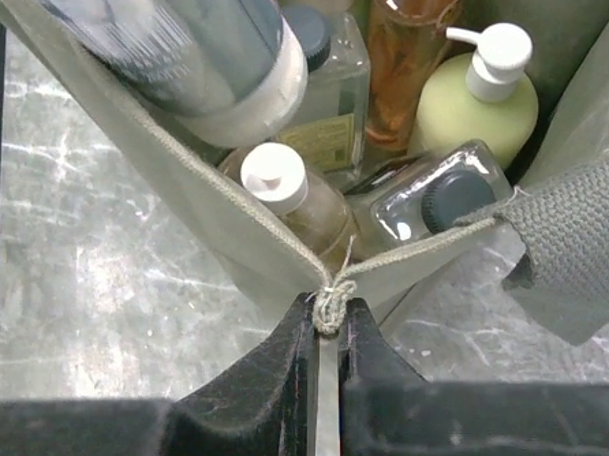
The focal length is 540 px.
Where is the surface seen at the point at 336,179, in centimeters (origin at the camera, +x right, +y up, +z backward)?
(2.5, 3.7, -41.5)

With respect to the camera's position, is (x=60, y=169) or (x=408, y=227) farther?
(x=60, y=169)

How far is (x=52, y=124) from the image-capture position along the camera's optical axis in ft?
1.595

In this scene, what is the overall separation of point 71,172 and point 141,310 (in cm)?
13.7

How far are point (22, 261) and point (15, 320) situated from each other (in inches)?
1.85

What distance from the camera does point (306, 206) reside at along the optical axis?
27.3 centimetres

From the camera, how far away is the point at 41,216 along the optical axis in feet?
1.503

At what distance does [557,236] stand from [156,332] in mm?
354

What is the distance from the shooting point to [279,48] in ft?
0.500

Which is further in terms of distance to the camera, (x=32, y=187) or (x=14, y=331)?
(x=32, y=187)

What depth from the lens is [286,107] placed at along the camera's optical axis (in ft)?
0.526

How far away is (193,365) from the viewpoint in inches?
16.10

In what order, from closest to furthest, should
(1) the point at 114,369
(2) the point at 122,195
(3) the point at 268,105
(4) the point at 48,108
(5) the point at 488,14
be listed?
(3) the point at 268,105 → (5) the point at 488,14 → (1) the point at 114,369 → (2) the point at 122,195 → (4) the point at 48,108

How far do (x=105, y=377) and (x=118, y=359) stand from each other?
0.015m

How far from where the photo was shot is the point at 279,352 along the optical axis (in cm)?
9.9

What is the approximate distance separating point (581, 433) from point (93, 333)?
0.435 m

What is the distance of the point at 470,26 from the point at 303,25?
12.9cm

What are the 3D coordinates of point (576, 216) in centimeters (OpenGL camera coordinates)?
(6.3, 0.3, -11.9)

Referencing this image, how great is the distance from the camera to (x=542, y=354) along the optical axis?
393 millimetres

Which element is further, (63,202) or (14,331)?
(63,202)

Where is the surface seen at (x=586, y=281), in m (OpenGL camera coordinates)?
(0.067, -0.013, -0.122)

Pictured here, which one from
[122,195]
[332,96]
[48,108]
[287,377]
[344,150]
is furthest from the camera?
[48,108]

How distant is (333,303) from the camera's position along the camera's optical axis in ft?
0.428
